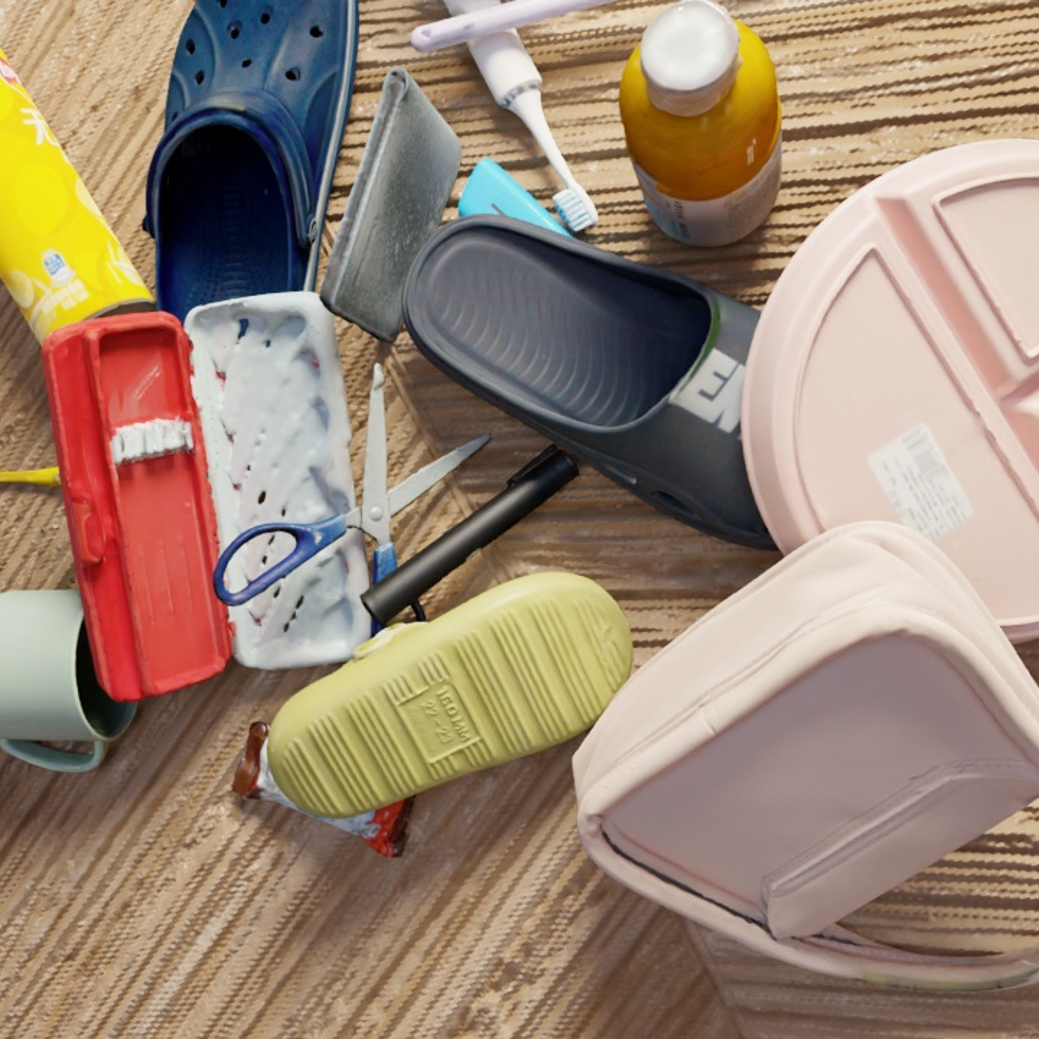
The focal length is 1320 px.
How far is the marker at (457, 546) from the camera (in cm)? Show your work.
Opposite edges: (368, 615), (571, 456)
Actual span parallel to the image plane ≈ 13.3 cm
Span in pixels = √((571 − 368)² + (615 − 456)²) = 258 px
Depth = focal length × actual span ÷ span in pixels = 1320 × 13.3 ÷ 258 = 68.0 cm
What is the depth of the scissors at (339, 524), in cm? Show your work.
Opposite edges: (383, 382), (213, 589)
Actual span parallel to the image plane ≈ 14.0 cm
Span in pixels = √((383 − 213)² + (589 − 382)²) = 268 px
Depth = focal length × actual span ÷ span in pixels = 1320 × 14.0 ÷ 268 = 69.0 cm
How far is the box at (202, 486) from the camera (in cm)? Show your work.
Opposite edges: (153, 311), (207, 680)
Actual span parallel to the image plane ≈ 19.6 cm
Span in pixels = √((207 − 153)² + (680 − 311)²) = 373 px
Depth = focal length × actual span ÷ span in pixels = 1320 × 19.6 ÷ 373 = 69.4 cm
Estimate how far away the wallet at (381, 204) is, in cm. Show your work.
Opposite edges: (428, 100), (359, 327)
Actual span parallel to the image plane ≈ 12.2 cm
Span in pixels = √((428 − 359)² + (327 − 100)²) = 237 px
Depth = focal length × actual span ÷ span in pixels = 1320 × 12.2 ÷ 237 = 67.9 cm
